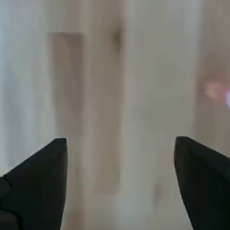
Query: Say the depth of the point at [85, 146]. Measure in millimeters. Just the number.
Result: 354
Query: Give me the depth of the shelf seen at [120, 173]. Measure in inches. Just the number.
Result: 14.6
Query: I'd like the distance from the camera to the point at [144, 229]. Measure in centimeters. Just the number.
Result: 39.9
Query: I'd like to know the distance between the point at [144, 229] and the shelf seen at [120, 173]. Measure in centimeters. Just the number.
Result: 8.6
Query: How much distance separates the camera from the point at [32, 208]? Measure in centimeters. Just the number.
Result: 6.5
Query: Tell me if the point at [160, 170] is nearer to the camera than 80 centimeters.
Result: yes
